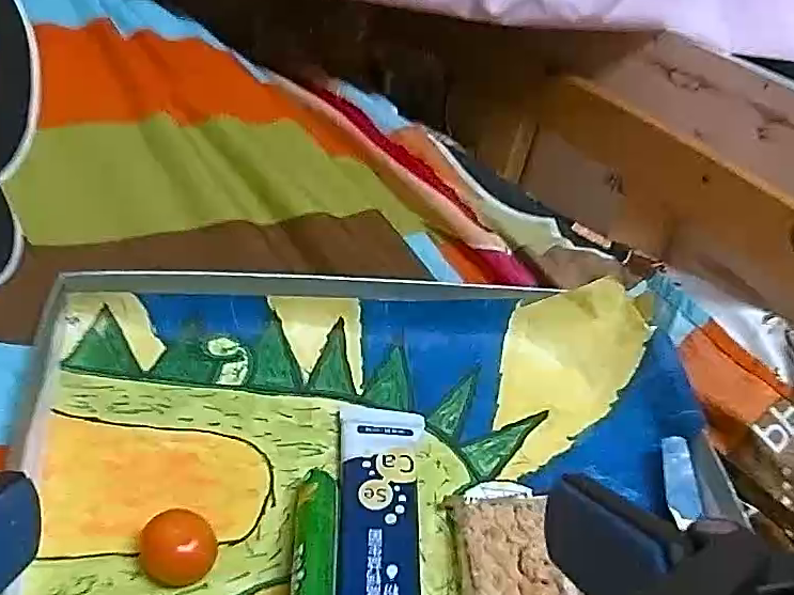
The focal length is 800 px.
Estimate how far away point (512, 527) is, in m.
0.361
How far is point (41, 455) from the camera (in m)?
0.381
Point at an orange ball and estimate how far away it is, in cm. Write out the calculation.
Location: (177, 543)
Opposite edges: (139, 547), (217, 547)
Size in pixels = 217 - 139 = 78 px
Physical size: about 3.4 cm
Depth = focal length * physical size / size in pixels = 800 * 3.4 / 78 = 34.9 cm
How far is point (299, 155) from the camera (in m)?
0.525
